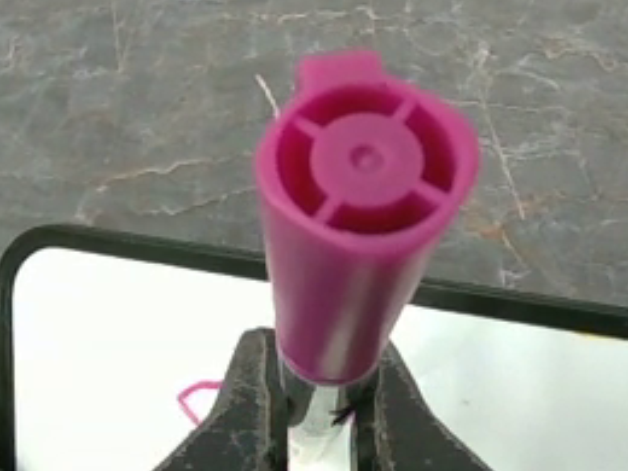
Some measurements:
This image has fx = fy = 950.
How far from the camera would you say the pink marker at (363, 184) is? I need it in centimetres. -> 6.1 cm
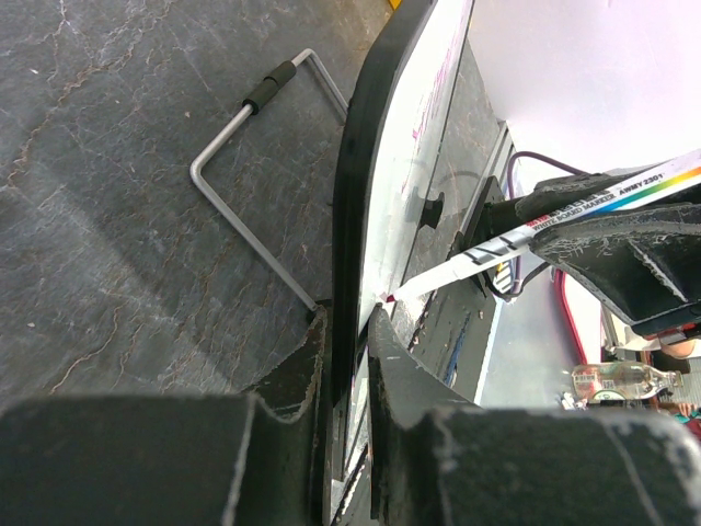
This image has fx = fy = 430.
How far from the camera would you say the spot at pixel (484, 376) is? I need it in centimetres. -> 45.5 cm
